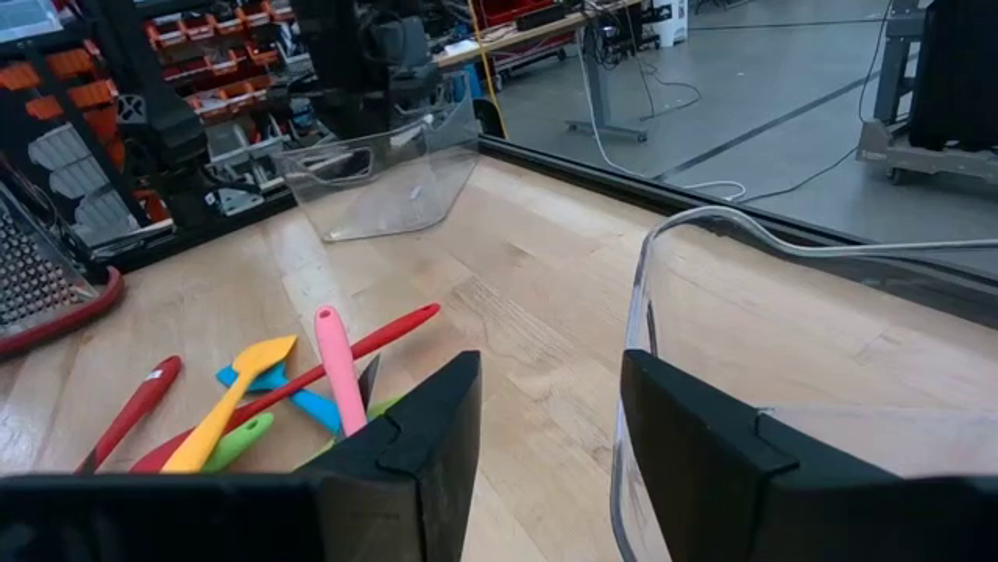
fingertips—the yellow spatula seen at (268, 352) distance?
a: 0.656 metres b: 1.344 metres c: 0.321 metres d: 0.157 metres
c

Does reaching the red spoon seen at (403, 325) mean moving the hand left or right?
a: right b: left
b

Along the approach axis only, how far from the fingertips to the red spoon seen at (403, 325)?
a: 0.216 metres b: 0.425 metres
a

